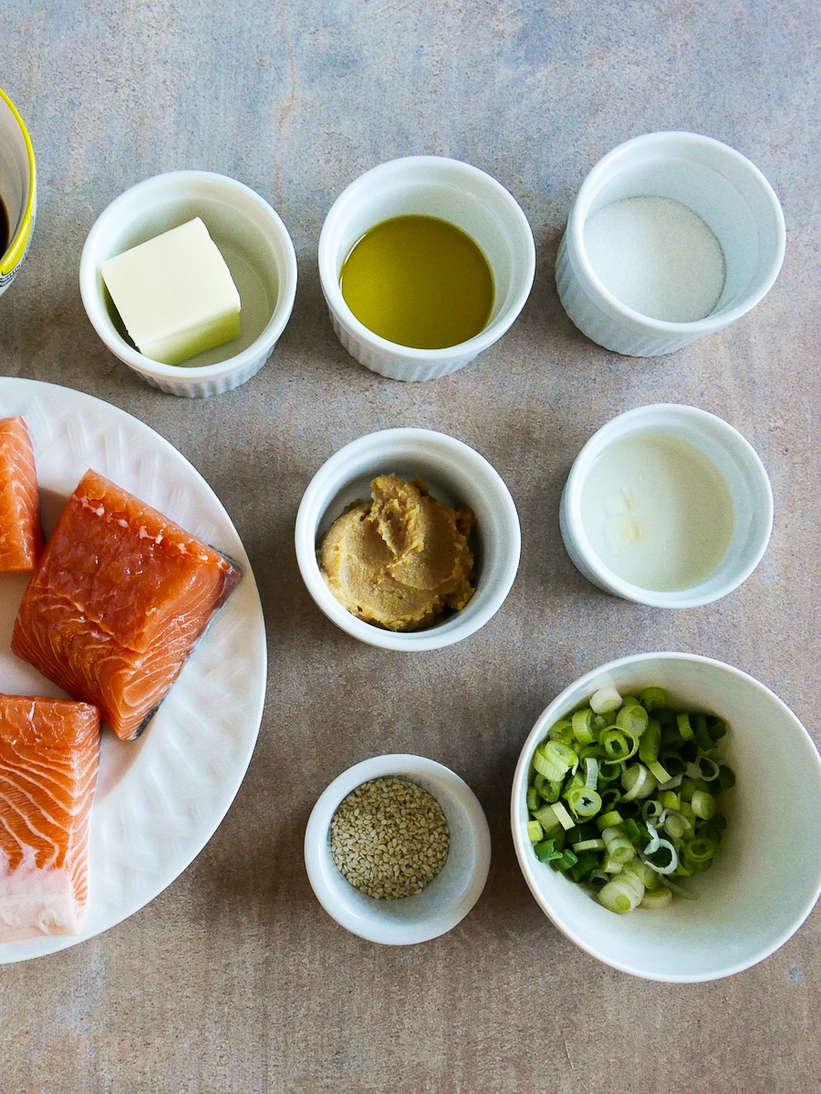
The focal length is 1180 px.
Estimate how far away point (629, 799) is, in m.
0.522
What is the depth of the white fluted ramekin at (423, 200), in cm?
52.4
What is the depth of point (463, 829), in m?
0.531
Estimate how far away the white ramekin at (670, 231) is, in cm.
53.5
